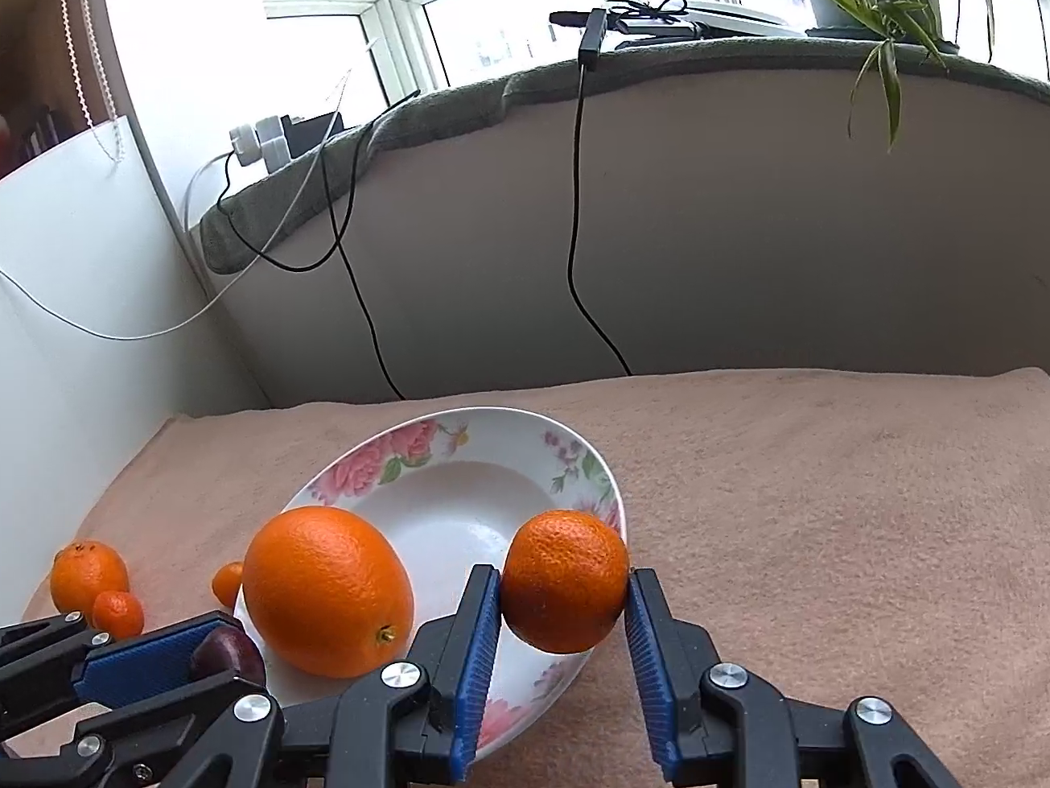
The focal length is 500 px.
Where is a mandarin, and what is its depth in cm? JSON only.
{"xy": [565, 580], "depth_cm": 11.1}
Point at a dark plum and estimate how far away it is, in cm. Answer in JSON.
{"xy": [225, 649], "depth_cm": 9.7}
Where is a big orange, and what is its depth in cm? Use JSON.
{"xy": [326, 588], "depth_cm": 14.9}
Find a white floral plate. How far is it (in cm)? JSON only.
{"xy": [475, 431], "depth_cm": 24.4}
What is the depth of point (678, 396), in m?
0.268
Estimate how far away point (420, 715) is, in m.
0.073
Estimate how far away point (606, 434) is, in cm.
26.0
